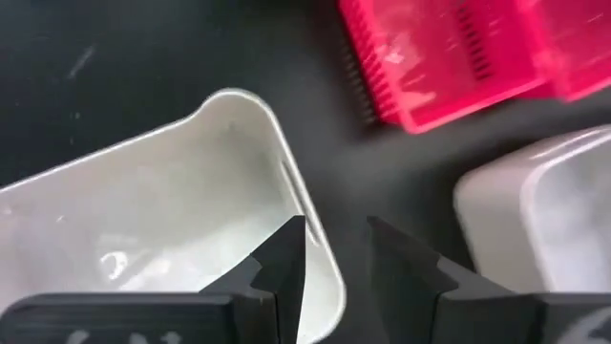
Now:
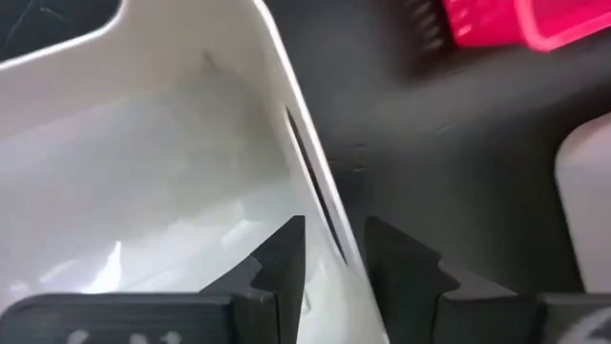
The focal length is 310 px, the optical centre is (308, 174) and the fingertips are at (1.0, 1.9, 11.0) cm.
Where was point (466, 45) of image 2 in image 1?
[388, 122]
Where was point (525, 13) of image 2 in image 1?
[404, 112]
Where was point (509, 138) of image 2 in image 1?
[421, 181]
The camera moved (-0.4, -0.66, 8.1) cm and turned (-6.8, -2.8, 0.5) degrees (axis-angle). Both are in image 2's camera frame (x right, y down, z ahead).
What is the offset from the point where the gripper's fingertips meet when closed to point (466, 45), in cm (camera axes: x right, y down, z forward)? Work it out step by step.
In image 1: (388, 122)
Lens distortion: small
Corrected for the turn = (388, 122) rotated by (6.8, 2.8, -0.5) degrees = (406, 81)
Parallax in x = 406 - 466 = -60 px
Pixels from centre = 406 - 308 = 98 px
Depth = (focal length × move right - pixels from centre × move ahead) / parallax = (310 × (-0.4) - 98 × 8.1) / (-60) = (-124 - 793.8) / (-60) = -917.8 / (-60) = 15.3 cm
Right of the camera ≈ 7.9 cm
Down from the camera ≈ -6.5 cm
Offset = (right, down, depth) - fingertips = (7.9, -6.5, 15.3) - (1.0, 1.9, 11.0) = (6.9, -8.4, 4.3) cm
Between the fingers? no
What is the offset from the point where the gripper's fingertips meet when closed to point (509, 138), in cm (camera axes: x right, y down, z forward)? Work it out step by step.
In image 1: (421, 181)
Lens distortion: small
Corrected for the turn = (421, 181) rotated by (6.8, 2.8, -0.5) degrees = (439, 143)
Parallax in x = 439 - 509 = -70 px
Pixels from centre = 439 - 308 = 131 px
Depth = (focal length × move right - pixels from centre × move ahead) / parallax = (310 × (-0.4) - 131 × 8.1) / (-70) = (-124 - 1061.1) / (-70) = -1185.1 / (-70) = 16.9 cm
Right of the camera = (x - centre x) × depth / focal length = (509 - 308) × 16.9 / 310 = 11.0 cm
Down from the camera = (y - centre y) × depth / focal length = (138 - 174) × 16.9 / 310 = -2.0 cm
Offset = (right, down, depth) - fingertips = (11.0, -2.0, 16.9) - (1.0, 1.9, 11.0) = (10.0, -3.9, 5.9) cm
Between the fingers? no
